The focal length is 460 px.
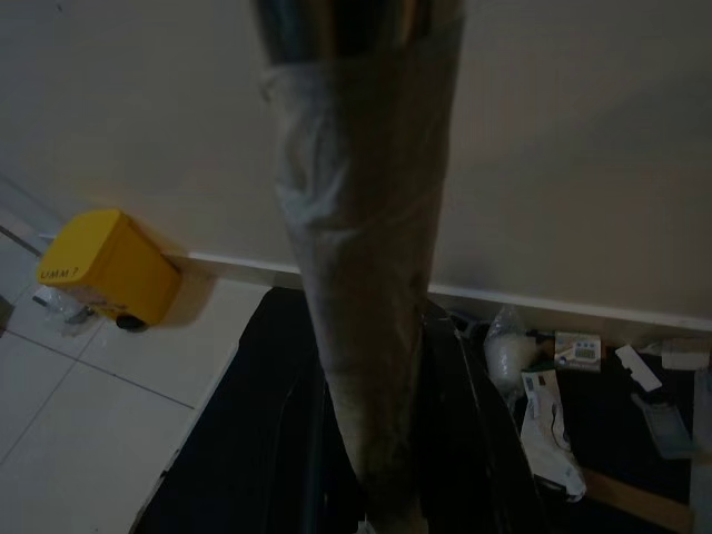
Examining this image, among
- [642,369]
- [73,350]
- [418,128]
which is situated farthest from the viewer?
[73,350]

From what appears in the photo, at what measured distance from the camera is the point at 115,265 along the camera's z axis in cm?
103.0

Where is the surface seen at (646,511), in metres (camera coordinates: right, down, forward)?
(0.359, 0.312, 0.563)

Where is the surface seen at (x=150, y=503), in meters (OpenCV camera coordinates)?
(-0.399, 0.453, 0.843)

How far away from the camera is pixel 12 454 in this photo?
1037 mm

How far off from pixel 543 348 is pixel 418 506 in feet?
2.278

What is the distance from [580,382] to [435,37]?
0.731 metres

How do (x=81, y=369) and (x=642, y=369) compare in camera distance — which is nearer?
(x=642, y=369)

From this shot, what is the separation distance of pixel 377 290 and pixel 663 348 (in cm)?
72.3

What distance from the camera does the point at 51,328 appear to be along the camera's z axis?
1.273 m

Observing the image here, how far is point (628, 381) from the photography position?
0.649m

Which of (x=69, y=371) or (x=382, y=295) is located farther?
(x=69, y=371)

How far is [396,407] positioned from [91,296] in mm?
1171

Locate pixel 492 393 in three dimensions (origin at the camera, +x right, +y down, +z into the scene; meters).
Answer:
(0.021, 0.021, 0.071)

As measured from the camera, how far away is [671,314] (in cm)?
60.0

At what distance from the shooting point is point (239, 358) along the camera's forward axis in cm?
96.6

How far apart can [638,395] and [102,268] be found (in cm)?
105.6

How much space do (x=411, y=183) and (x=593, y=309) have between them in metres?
0.687

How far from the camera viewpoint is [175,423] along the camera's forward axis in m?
0.931

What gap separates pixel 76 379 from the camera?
1.109 meters

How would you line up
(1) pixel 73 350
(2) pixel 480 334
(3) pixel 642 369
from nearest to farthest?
1. (3) pixel 642 369
2. (2) pixel 480 334
3. (1) pixel 73 350

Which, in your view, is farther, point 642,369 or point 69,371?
point 69,371

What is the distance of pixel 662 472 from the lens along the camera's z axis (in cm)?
58.1
